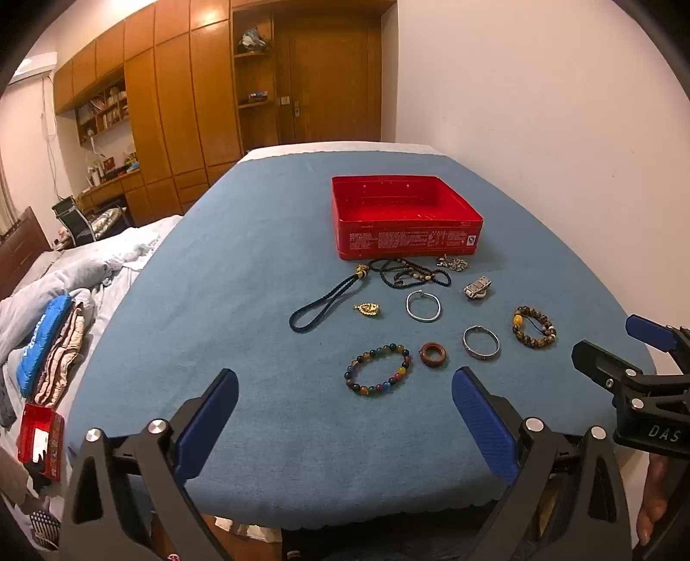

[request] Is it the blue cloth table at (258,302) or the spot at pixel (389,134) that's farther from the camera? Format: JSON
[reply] {"estimate": "spot at pixel (389,134)"}
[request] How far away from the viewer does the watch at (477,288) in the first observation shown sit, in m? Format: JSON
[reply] {"estimate_m": 0.339}
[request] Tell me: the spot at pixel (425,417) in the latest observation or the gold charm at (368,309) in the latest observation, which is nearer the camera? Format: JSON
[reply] {"estimate": "spot at pixel (425,417) in the latest observation"}
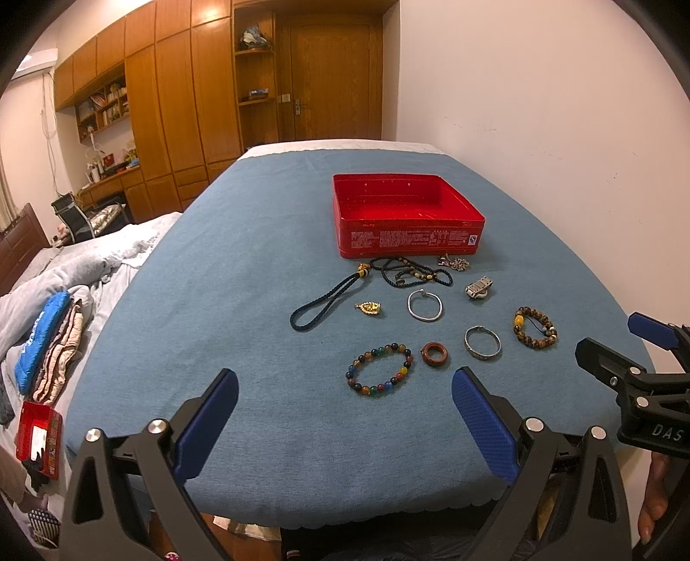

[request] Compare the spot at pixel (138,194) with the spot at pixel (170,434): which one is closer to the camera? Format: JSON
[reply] {"estimate": "spot at pixel (170,434)"}
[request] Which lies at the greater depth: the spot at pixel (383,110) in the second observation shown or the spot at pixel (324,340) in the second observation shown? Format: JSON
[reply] {"estimate": "spot at pixel (383,110) in the second observation shown"}
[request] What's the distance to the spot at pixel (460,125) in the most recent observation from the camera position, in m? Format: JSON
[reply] {"estimate_m": 0.974}
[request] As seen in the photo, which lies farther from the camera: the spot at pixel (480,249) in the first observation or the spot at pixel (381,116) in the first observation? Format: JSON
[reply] {"estimate": "spot at pixel (381,116) in the first observation"}
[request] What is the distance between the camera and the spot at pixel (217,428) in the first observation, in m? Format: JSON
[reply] {"estimate_m": 0.082}
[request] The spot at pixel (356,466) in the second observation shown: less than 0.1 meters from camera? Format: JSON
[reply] {"estimate": false}
